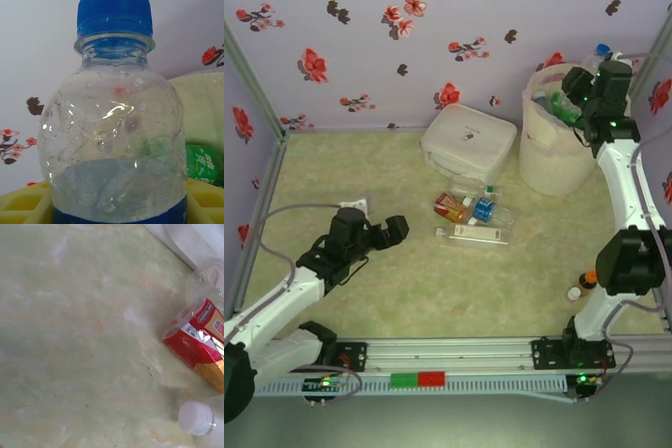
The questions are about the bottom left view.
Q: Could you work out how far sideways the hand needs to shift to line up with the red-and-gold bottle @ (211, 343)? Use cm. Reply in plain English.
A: About 7.1 centimeters to the right, I think.
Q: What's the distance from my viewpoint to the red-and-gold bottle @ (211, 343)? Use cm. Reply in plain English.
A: It's 26.3 centimeters away.
